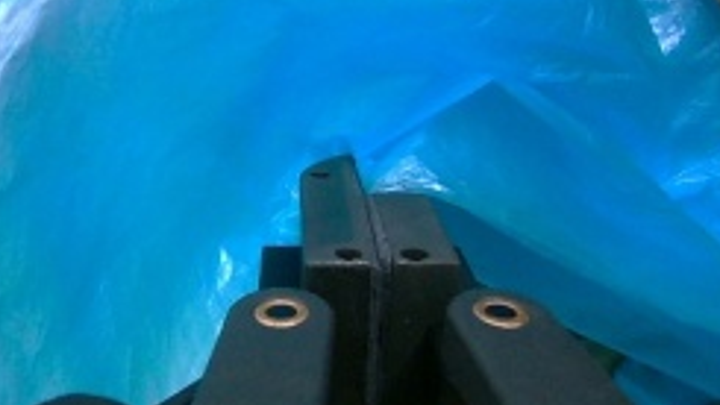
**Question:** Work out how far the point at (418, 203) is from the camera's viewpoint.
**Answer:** 0.098 metres

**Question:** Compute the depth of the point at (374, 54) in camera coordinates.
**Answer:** 0.137 metres

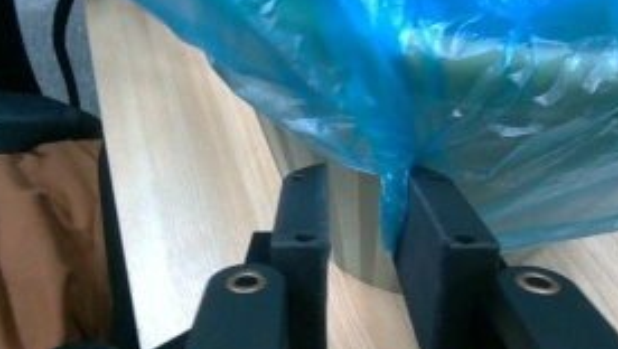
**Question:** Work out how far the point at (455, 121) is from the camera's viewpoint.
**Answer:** 0.089 metres

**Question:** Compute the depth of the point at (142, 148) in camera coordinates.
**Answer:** 0.325 metres

